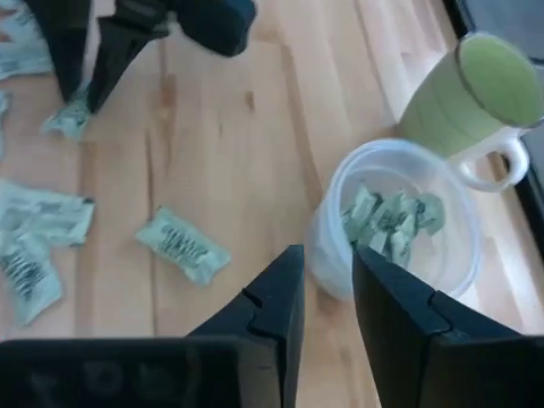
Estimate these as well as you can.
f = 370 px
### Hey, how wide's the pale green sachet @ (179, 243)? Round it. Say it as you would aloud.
Three centimetres.

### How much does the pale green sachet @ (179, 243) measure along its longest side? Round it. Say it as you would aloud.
Six centimetres.

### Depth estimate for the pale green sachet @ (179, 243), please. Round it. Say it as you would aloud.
Twenty-five centimetres.

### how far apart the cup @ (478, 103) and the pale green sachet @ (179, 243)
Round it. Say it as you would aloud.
Twenty-three centimetres.

